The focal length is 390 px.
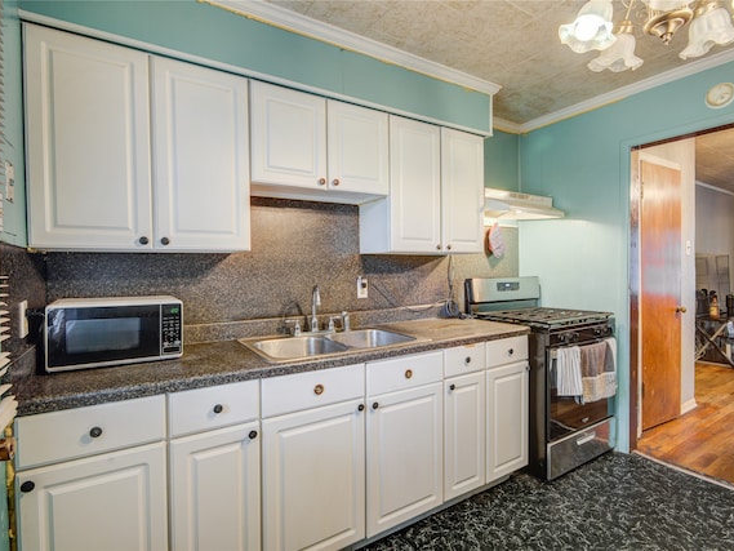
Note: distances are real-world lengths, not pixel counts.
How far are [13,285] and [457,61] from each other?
7.81 feet

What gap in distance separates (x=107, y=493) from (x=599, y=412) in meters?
2.82

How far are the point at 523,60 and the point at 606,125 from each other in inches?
38.5

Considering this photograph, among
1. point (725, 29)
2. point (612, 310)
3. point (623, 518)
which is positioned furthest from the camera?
point (612, 310)

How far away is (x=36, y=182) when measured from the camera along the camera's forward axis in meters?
1.34

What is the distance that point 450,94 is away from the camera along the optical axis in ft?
7.94

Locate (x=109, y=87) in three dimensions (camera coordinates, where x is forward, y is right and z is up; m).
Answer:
(1.45, -0.99, 0.73)

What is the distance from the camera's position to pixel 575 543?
187cm

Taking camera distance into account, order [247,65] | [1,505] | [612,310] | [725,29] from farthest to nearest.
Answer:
1. [612,310]
2. [247,65]
3. [725,29]
4. [1,505]

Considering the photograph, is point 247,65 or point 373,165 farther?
point 373,165

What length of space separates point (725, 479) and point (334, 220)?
288cm

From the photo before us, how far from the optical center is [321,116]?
76.6 inches

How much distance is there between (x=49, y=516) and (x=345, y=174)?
1.76 meters

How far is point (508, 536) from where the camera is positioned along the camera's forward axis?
1.91 meters

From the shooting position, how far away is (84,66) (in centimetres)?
141

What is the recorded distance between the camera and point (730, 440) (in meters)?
2.96

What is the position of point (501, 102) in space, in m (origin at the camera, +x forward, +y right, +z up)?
(2.90, 0.99, 1.28)

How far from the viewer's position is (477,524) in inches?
78.7

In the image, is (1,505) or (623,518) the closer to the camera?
(1,505)

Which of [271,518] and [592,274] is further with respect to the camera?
[592,274]

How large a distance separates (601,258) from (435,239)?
54.5 inches

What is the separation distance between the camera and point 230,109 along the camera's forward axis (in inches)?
66.9

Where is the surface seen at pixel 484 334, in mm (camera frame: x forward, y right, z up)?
(2165, 650, -329)
